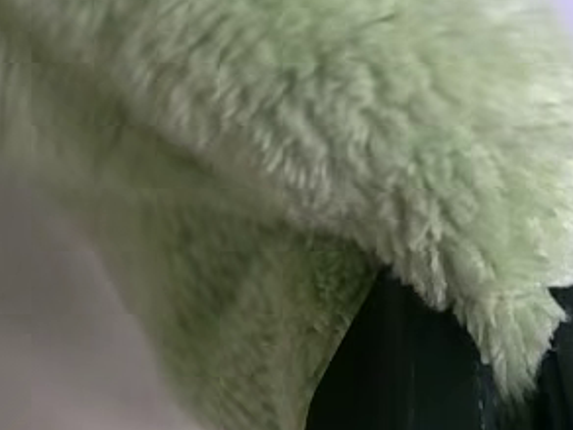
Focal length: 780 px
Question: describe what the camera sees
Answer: A close-up of fluffy pale green fabric draped across the view, with a smooth greyish area at lower left and something black at lower right.

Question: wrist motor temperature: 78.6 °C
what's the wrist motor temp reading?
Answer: 78.6 °C

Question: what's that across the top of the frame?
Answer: fluffy pale green fabric

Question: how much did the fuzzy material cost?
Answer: Can't tell its price from a photo.

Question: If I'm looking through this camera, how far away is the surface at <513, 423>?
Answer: 65 millimeters.

